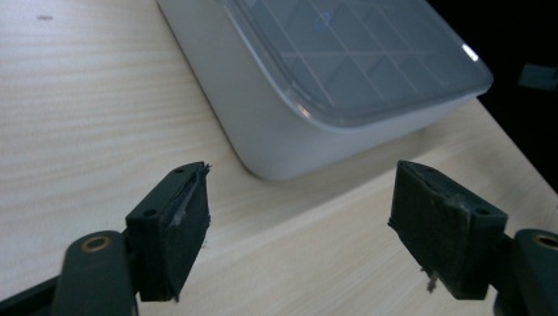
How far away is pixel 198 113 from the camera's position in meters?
0.216

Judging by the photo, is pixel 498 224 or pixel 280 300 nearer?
pixel 498 224

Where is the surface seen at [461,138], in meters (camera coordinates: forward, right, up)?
(0.410, 0.263, 0.028)

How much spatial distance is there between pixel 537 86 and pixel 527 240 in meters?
0.384

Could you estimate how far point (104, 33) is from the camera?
214 millimetres

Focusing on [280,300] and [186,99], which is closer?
[280,300]

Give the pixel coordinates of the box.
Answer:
(316, 84)

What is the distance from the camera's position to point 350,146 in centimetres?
22.4

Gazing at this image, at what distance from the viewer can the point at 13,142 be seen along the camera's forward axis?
0.495 ft

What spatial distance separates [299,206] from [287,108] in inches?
3.55

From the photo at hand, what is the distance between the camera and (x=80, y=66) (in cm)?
19.2

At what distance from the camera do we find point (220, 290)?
6.35 inches

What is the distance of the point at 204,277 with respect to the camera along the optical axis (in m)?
0.161

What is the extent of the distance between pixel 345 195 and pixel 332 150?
59 millimetres

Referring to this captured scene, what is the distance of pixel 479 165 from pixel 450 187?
1.285ft

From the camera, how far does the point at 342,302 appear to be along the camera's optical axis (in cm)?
19.3

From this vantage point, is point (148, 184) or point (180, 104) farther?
point (180, 104)

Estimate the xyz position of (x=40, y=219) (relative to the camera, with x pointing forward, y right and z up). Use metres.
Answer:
(0.139, -0.118, -0.030)
